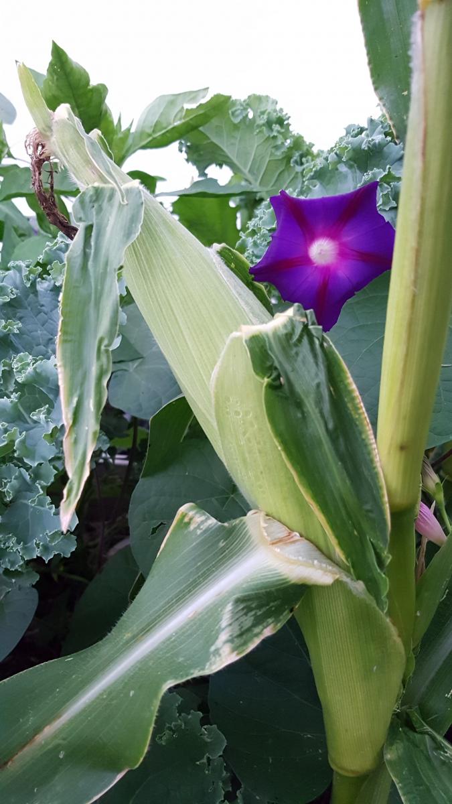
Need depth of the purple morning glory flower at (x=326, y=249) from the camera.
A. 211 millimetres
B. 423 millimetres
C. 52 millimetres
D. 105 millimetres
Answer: B. 423 millimetres
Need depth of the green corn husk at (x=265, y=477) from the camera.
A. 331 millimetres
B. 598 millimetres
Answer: A. 331 millimetres
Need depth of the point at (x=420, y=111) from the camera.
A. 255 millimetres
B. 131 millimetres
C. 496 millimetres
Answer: A. 255 millimetres
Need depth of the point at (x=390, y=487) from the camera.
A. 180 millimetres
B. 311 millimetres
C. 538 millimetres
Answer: B. 311 millimetres
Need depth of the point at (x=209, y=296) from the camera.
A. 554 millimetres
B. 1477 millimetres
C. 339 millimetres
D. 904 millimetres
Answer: C. 339 millimetres
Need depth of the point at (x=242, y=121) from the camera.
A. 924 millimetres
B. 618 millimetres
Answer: B. 618 millimetres
